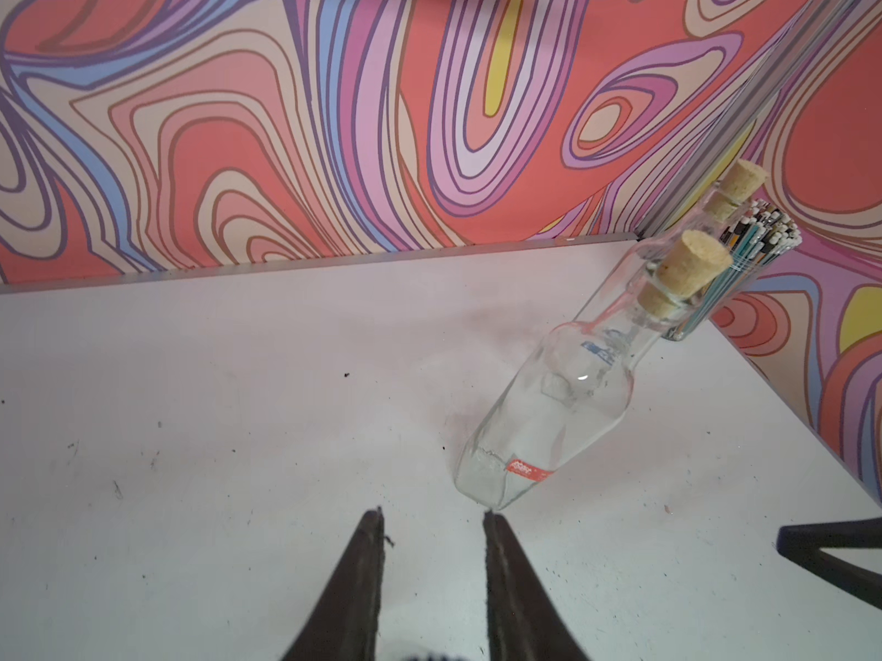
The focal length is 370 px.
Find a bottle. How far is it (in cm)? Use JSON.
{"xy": [561, 405], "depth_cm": 22.5}
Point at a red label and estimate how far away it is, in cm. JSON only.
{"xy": [517, 466], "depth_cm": 27.6}
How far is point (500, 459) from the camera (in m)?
0.287
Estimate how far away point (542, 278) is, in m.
0.576
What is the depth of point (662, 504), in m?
0.395
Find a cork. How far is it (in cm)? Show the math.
Position in the image: (697, 258)
Edges: (666, 256), (695, 292)
Apparent size = √((695 − 666)² + (292 − 256)²) = 46 px
Real size ≈ 1.9 cm
Distance = focal length × real size ÷ apparent size = 370 × 1.9 ÷ 46 = 15.3 cm
